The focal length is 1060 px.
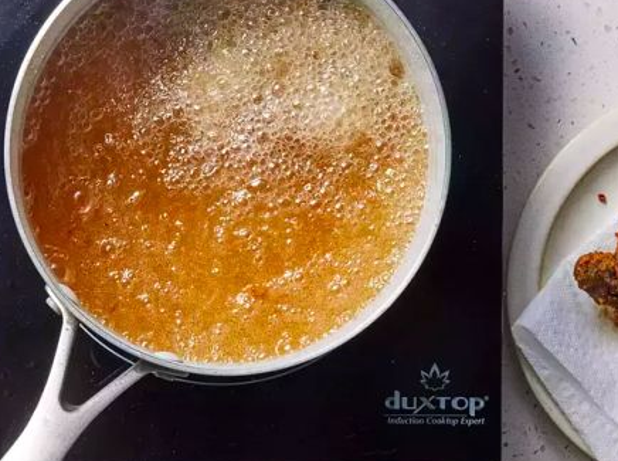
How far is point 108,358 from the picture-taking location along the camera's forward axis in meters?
0.78

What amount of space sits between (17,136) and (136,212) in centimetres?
9

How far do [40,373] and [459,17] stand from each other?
0.41m

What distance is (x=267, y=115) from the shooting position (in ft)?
2.40

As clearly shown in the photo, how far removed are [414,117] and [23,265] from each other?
0.31m

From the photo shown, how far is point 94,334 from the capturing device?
2.30 ft

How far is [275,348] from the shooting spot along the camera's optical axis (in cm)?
71

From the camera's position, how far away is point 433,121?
0.71 metres

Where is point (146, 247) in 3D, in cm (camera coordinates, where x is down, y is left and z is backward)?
(1, 11, -71)

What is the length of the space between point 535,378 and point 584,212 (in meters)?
0.13

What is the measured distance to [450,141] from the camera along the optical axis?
2.34ft

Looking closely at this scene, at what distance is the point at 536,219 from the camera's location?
82 centimetres

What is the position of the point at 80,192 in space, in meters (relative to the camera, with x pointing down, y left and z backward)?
(-0.03, 0.15, -0.71)

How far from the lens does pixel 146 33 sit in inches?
28.8

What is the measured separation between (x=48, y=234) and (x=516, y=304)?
356 millimetres

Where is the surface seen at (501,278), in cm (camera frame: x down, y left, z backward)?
(4, -14, -80)

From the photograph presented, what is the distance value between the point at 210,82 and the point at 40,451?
0.88ft

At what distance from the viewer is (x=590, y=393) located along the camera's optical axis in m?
0.80
